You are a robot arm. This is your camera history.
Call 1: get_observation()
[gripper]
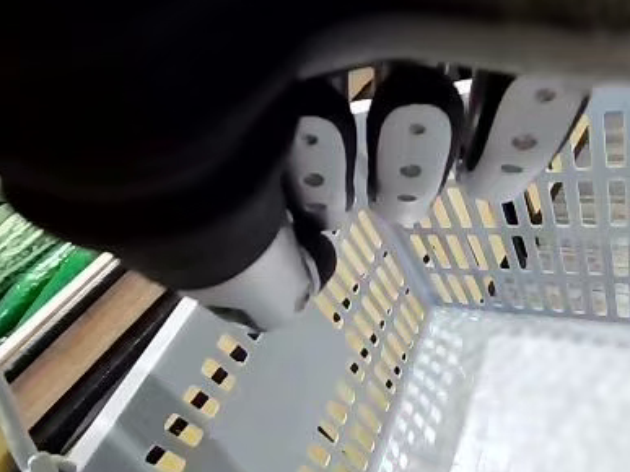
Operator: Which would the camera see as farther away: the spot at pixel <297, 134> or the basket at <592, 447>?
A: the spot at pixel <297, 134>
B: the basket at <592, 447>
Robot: B: the basket at <592, 447>
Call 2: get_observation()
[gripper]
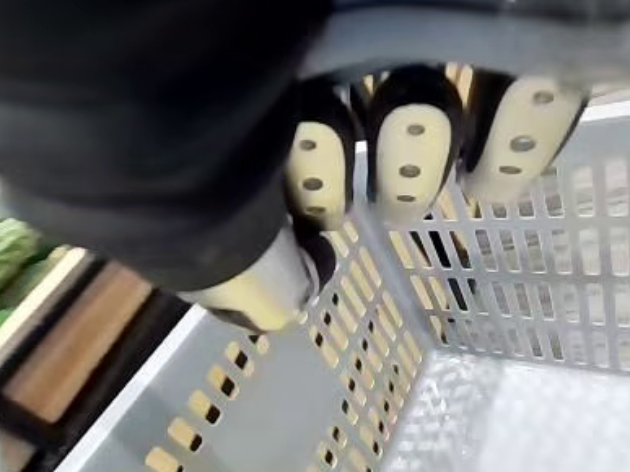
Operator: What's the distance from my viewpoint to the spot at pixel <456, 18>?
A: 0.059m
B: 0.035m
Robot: A: 0.059m
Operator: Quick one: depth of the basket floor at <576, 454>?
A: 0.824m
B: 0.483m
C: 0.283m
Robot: C: 0.283m
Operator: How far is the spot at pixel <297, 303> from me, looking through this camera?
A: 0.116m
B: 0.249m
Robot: A: 0.116m
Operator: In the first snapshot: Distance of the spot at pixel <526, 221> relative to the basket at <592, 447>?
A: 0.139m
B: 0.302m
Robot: A: 0.139m
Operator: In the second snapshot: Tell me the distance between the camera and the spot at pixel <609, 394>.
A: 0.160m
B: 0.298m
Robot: B: 0.298m
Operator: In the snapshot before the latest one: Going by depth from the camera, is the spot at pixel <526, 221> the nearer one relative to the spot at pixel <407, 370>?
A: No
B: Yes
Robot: B: Yes
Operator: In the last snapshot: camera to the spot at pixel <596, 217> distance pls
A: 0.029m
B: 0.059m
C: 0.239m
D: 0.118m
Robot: C: 0.239m
